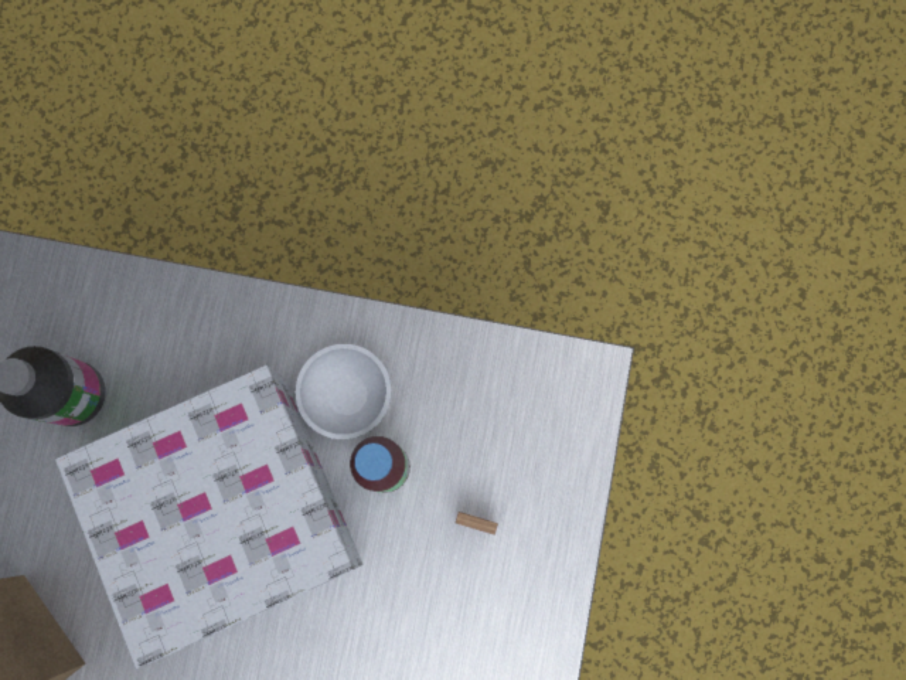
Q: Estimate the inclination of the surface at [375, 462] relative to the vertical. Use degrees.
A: about 90°
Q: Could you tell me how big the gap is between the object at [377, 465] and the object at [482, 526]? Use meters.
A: about 0.057 metres
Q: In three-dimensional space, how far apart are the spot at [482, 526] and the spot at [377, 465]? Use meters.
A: about 0.122 metres
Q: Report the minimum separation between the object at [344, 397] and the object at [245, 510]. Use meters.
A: about 0.005 metres
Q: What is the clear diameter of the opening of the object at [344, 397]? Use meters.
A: about 0.080 metres
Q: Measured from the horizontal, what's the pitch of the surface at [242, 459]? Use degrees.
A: about 0°
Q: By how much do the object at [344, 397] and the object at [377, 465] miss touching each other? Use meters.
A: about 0.010 metres
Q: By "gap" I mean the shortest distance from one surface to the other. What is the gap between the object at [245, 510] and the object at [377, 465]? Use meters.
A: about 0.030 metres
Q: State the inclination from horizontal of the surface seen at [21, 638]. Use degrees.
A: about 90°
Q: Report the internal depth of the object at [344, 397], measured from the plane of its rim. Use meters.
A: about 0.030 metres
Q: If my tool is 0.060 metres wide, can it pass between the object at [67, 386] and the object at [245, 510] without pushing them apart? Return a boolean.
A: false
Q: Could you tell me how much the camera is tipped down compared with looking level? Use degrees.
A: about 81°
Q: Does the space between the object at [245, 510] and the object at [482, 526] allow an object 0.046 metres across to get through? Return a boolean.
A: true
